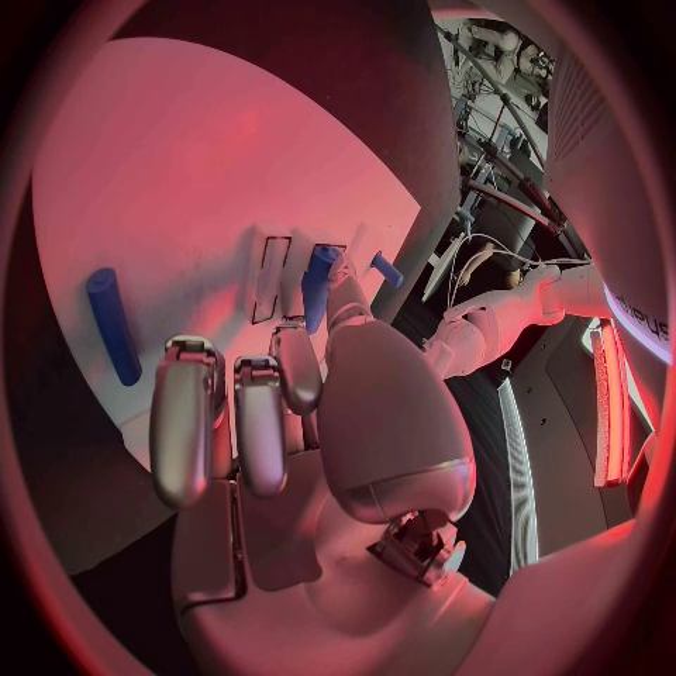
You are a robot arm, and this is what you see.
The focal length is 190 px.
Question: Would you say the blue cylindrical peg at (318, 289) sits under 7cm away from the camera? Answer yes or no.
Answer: no

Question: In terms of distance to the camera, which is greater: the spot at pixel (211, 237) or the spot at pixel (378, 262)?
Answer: the spot at pixel (378, 262)

